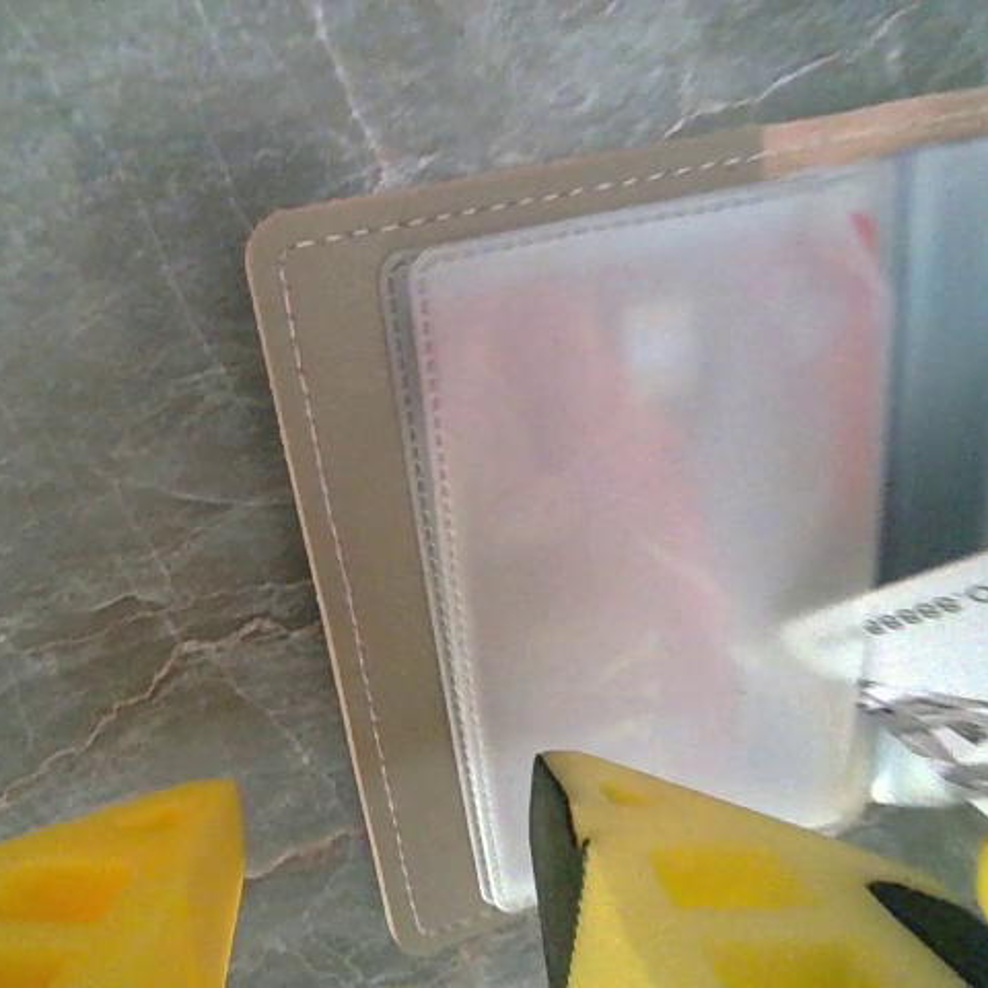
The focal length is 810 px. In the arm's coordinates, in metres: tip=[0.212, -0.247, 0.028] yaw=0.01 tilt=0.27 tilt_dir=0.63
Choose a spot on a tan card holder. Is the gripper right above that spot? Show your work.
Tan card holder: pixel (344, 513)
Spot straight below the gripper: (356, 711)
Offset right in the picture ~ -0.001 m
Offset up in the picture ~ 0.029 m
Picture right, in the arm's axes = (cos(yaw), sin(yaw)) = (cos(0.01), sin(0.01)) = (1.000, 0.010)
Picture up, in the arm's axes = (-sin(yaw), cos(yaw)) = (-0.010, 1.000)
Move = offset right * picture right + offset up * picture up = -0.001 * (1.000, 0.010) + 0.029 * (-0.010, 1.000) = (-0.001, 0.029) m
Goal = tip + move = (0.212, -0.247) + (-0.001, 0.029) = (0.211, -0.218) m
Distance to move = sqrt((-0.001)**2 + 0.029**2) = 0.029 m
Lined up (within 0.02 m)? 0.029 >= 0.02, so no
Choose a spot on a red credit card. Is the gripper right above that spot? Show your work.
Red credit card: pixel (610, 495)
Spot straight below the gripper: (356, 711)
Offset right in the picture ~ 0.031 m
Offset up in the picture ~ 0.031 m
Picture right, in the arm's axes = (cos(yaw), sin(yaw)) = (cos(0.01), sin(0.01)) = (1.000, 0.010)
Picture up, in the arm's axes = (-sin(yaw), cos(yaw)) = (-0.010, 1.000)
Move = offset right * picture right + offset up * picture up = 0.031 * (1.000, 0.010) + 0.031 * (-0.010, 1.000) = (0.031, 0.031) m
Goal = tip + move = (0.212, -0.247) + (0.031, 0.031) = (0.243, -0.216) m
Distance to move = sqrt(0.031**2 + 0.031**2) = 0.044 m
Lined up (within 0.02 m)? 0.044 >= 0.02, so no
